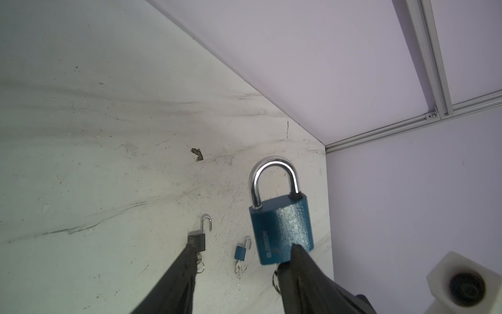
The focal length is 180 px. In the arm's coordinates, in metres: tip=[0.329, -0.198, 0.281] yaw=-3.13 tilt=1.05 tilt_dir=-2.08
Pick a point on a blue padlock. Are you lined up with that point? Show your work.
Blue padlock: pixel (279, 215)
Where the gripper would land if it went straight down: (134, 241)
Error right in the image ≈ 0.019 m
Error up in the image ≈ 0.021 m
Image right, in the arm's axes = (cos(yaw), sin(yaw)) = (cos(-3.13), sin(-3.13)) = (-1.000, -0.012)
Image up, in the arm's axes = (-sin(yaw), cos(yaw)) = (0.012, -1.000)
Move = error right × image right + error up × image up = 0.019 × (-1.000, -0.012) + 0.021 × (0.012, -1.000) = (-0.019, -0.021) m
Target = tip + move = (0.329, -0.198) + (-0.019, -0.021) = (0.310, -0.219) m
Distance to move = √((-0.019)² + (-0.021)²) = 0.028 m
Lined up (within 0.02 m)? 0.028 ≥ 0.02, so no
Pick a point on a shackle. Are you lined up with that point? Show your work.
Shackle: pixel (295, 192)
Where the gripper would land if it went straight down: (134, 241)
Error right in the image ≈ 0.024 m
Error up in the image ≈ 0.033 m
Image right, in the arm's axes = (cos(yaw), sin(yaw)) = (cos(-3.13), sin(-3.13)) = (-1.000, -0.012)
Image up, in the arm's axes = (-sin(yaw), cos(yaw)) = (0.012, -1.000)
Move = error right × image right + error up × image up = 0.024 × (-1.000, -0.012) + 0.033 × (0.012, -1.000) = (-0.024, -0.033) m
Target = tip + move = (0.329, -0.198) + (-0.024, -0.033) = (0.305, -0.231) m
Distance to move = √((-0.024)² + (-0.033)²) = 0.041 m
Lined up (within 0.02 m)? 0.041 ≥ 0.02, so no
